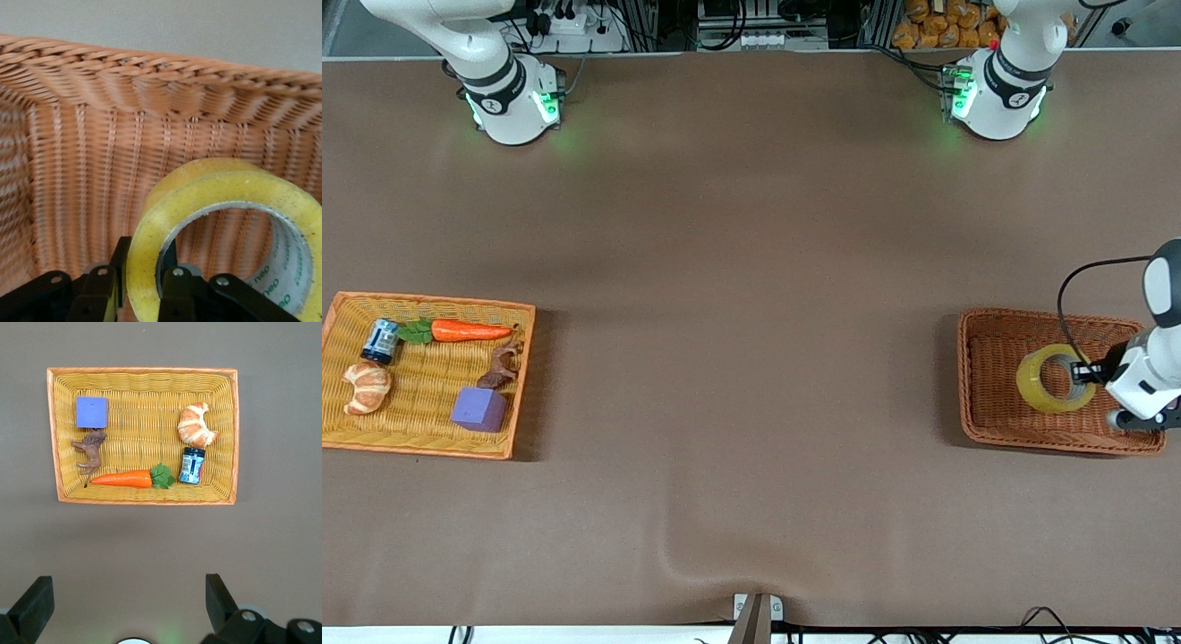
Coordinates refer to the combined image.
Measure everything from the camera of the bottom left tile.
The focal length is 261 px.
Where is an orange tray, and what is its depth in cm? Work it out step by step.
Location: (232, 435)
Edges: (51, 436), (238, 436)
Size in the image = 238 - 51 = 187 px
Actual size: about 39.4 cm
Depth = focal length * actual size / size in the image = 261 * 39.4 / 187 = 55.0 cm
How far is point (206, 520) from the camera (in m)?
0.63
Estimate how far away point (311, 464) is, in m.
0.61
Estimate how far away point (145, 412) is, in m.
0.59
